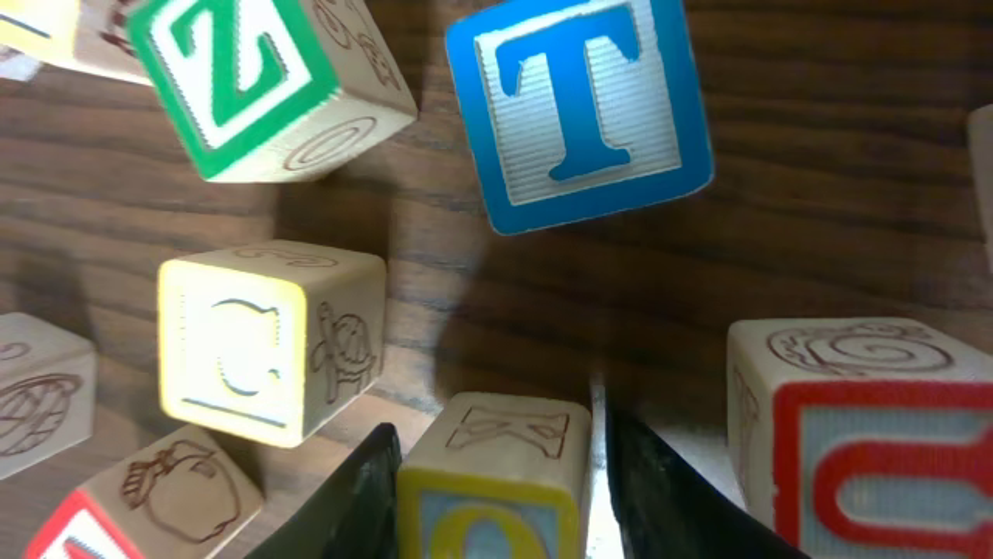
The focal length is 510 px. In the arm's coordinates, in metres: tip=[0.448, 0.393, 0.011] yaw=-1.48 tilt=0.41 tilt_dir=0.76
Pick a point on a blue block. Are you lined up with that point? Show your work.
Blue block: pixel (574, 70)
Going straight down, the gripper lands at: (490, 462)
Offset right in the image ~ 0.016 m
Offset up in the image ~ 0.065 m
Image right, in the arm's axes = (cos(yaw), sin(yaw)) = (cos(-1.48), sin(-1.48)) = (0.091, -0.996)
Image up, in the arm's axes = (-sin(yaw), cos(yaw)) = (0.996, 0.091)
Move = offset right * image right + offset up * image up = 0.016 * (0.091, -0.996) + 0.065 * (0.996, 0.091) = (0.066, -0.010) m
New position = tip + move = (0.448, 0.393) + (0.066, -0.010) = (0.514, 0.383) m
Distance to move = sqrt(0.066**2 + (-0.010)**2) = 0.067 m
Lined up (within 0.02 m)? 0.067 >= 0.02, so no
